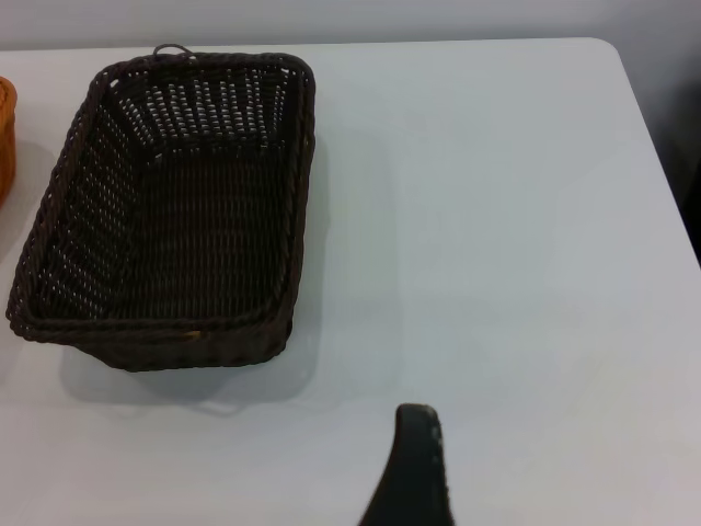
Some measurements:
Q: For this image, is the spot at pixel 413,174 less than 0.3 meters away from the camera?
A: No.
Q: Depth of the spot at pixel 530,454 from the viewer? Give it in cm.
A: The z-distance from the camera to the spot at pixel 530,454 is 48.2 centimeters.
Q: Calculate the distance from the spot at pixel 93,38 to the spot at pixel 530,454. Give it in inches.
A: The distance from the spot at pixel 93,38 to the spot at pixel 530,454 is 25.9 inches.
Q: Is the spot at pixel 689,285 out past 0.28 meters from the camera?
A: Yes.
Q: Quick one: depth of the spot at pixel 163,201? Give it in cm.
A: Measured from the camera, the spot at pixel 163,201 is 61.3 centimeters away.
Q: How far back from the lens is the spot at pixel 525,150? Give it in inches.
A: The depth of the spot at pixel 525,150 is 25.5 inches.
